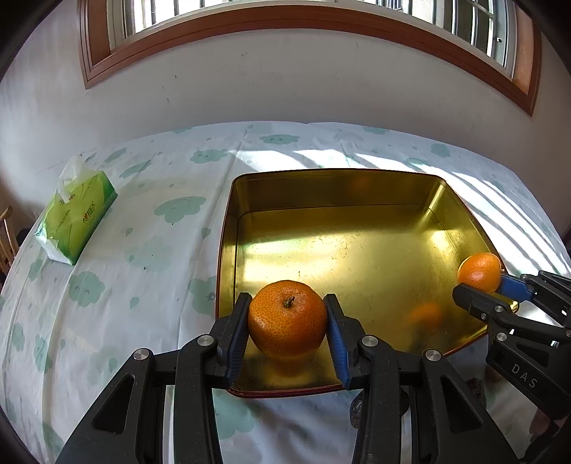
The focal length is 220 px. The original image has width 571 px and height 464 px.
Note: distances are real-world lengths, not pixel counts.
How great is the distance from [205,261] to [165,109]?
0.557 m

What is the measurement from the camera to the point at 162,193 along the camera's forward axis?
0.855ft

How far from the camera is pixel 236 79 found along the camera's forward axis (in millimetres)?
425

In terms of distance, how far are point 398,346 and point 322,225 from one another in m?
0.134

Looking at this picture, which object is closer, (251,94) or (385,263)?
(385,263)

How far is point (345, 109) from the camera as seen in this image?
1.552 ft

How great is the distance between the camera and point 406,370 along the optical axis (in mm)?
61

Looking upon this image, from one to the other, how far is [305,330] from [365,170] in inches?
6.74

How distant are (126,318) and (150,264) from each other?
0.060 meters

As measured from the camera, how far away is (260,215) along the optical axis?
0.226 meters

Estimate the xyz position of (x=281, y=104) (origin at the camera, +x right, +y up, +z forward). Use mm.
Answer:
(-14, 347, 477)

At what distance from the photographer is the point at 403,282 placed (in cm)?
17.5

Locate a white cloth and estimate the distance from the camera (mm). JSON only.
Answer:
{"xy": [143, 250], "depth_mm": 199}

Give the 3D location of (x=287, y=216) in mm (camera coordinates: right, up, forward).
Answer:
(1, 26, 226)

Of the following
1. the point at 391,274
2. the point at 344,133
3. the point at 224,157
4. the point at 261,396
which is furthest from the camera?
the point at 344,133

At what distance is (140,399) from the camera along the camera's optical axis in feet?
0.132

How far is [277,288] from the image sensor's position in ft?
0.334

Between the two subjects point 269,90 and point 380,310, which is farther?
point 269,90
